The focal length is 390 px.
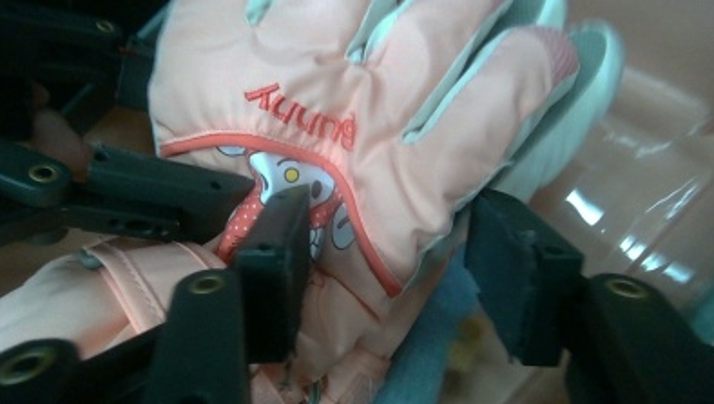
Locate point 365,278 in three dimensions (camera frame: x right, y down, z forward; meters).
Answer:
(0.002, 0.018, 0.094)

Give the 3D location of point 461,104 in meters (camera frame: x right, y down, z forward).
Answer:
(0.023, -0.022, 0.087)

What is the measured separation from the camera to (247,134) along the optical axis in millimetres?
96

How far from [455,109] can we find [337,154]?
29 mm

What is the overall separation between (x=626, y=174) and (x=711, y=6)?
60 millimetres

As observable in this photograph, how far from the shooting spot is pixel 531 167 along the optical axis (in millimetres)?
97

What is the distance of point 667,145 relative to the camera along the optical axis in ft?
0.510

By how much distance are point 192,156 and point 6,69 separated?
6.5 centimetres

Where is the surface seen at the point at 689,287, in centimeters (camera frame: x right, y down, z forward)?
(11.6, 3.0, 13.8)

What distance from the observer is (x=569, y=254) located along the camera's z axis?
70 millimetres

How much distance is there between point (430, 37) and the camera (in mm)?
88

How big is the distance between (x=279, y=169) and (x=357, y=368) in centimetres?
5.4

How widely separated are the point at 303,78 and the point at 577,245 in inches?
4.83

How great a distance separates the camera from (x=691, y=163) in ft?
0.492

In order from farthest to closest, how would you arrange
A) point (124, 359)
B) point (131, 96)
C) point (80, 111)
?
point (80, 111), point (131, 96), point (124, 359)

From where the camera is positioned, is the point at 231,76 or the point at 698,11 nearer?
the point at 231,76

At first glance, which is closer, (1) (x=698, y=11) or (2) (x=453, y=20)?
(2) (x=453, y=20)

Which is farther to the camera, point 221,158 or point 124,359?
point 221,158

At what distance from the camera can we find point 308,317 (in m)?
0.092

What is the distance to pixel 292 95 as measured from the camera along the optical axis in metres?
0.095

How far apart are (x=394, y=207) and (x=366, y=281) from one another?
1.9 cm

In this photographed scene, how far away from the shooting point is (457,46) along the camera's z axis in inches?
3.46

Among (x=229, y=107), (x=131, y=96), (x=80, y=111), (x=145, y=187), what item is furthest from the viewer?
(x=80, y=111)
